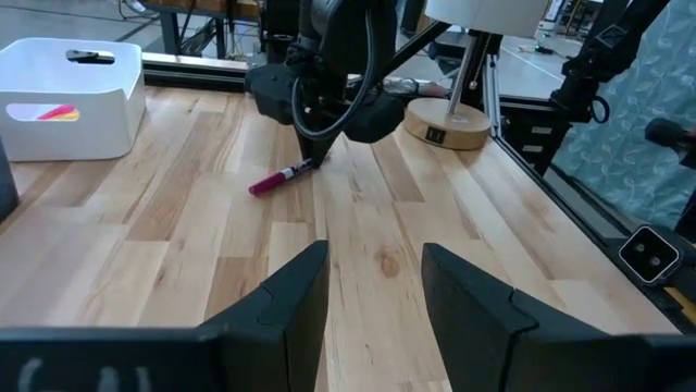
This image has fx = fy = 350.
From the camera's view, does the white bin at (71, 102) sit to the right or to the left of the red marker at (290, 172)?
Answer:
left
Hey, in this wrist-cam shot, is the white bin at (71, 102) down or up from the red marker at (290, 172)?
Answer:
up
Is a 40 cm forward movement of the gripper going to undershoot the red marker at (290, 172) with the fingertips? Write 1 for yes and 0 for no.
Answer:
0
